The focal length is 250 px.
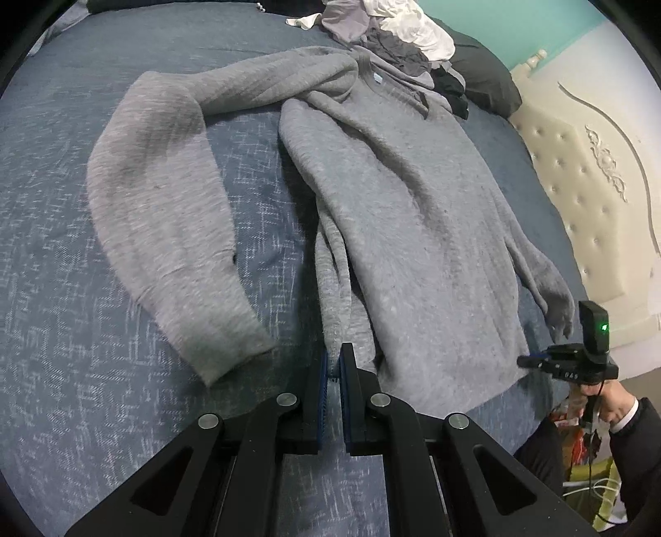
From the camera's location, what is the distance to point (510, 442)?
259 mm

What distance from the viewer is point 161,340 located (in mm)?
135

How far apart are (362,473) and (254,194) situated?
245 millimetres

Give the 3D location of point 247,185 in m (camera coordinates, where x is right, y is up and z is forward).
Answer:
(-0.072, 0.082, 0.196)

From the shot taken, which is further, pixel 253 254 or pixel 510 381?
pixel 510 381

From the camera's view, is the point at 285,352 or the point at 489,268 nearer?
the point at 285,352

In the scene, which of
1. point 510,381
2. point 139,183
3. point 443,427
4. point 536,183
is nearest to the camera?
point 443,427

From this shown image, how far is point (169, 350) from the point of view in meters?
0.135

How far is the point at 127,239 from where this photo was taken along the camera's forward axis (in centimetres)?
13.3

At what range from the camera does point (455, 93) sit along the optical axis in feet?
1.852

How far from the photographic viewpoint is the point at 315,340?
0.612 ft

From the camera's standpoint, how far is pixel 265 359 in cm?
16.5

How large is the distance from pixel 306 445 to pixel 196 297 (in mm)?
123

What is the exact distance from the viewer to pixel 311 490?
0.461 ft

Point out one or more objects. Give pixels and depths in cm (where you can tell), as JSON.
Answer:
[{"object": "blue bedspread", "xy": [62, 289]}, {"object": "dark pillow", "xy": [483, 79]}, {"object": "grey sweater", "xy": [405, 215], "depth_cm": 24.7}, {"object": "cream tufted headboard", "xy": [587, 186]}]

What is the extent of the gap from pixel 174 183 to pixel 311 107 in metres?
0.182

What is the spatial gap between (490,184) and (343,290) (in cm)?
44.2

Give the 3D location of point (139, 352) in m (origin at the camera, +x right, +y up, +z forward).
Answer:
(-0.124, -0.046, 0.124)
